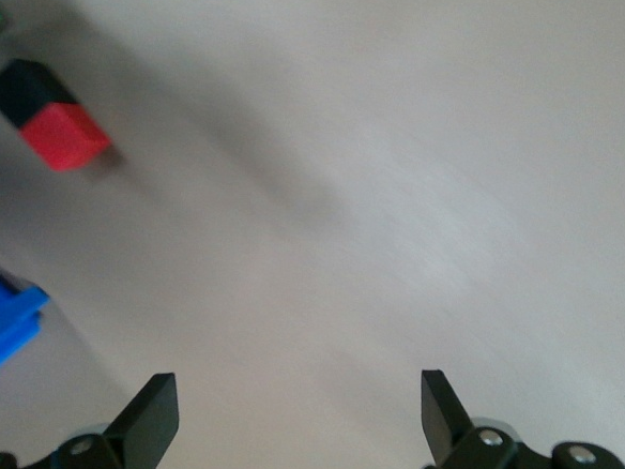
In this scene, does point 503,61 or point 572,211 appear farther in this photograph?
point 572,211

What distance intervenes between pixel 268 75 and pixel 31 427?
15.14 inches

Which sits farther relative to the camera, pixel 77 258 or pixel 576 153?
pixel 77 258

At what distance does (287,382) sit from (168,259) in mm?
154

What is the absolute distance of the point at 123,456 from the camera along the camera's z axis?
0.114m

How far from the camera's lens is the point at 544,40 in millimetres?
306

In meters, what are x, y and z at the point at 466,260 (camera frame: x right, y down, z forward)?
(0.132, 0.023, 0.352)

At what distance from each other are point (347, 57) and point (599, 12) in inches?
7.66

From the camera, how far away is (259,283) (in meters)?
0.357

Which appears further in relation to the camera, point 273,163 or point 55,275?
point 55,275

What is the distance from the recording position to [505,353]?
376 millimetres

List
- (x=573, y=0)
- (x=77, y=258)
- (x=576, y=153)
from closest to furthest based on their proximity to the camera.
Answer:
1. (x=573, y=0)
2. (x=576, y=153)
3. (x=77, y=258)

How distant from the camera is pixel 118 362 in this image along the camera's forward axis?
0.376 meters

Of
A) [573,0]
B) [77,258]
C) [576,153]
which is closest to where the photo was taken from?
[573,0]

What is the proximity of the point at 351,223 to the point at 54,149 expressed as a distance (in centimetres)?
22.3

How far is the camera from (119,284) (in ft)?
1.168

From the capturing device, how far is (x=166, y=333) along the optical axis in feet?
1.210

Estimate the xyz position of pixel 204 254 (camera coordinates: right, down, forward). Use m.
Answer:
(-0.090, 0.016, 0.350)

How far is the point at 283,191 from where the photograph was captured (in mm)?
336

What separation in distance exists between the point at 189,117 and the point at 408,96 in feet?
0.556

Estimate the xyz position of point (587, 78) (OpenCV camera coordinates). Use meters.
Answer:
(0.216, -0.122, 0.313)

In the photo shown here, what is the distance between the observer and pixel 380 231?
345mm

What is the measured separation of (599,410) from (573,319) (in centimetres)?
10.6
